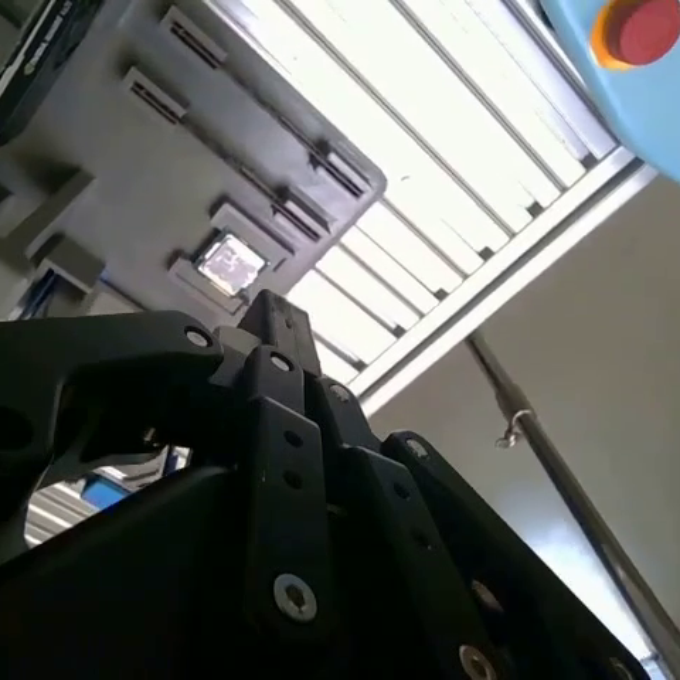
Would the square silver processor have to move leftward in the picture to reach its centre? no
Going by the picture, should the square silver processor be shifted right or left to make it more off-centre? left
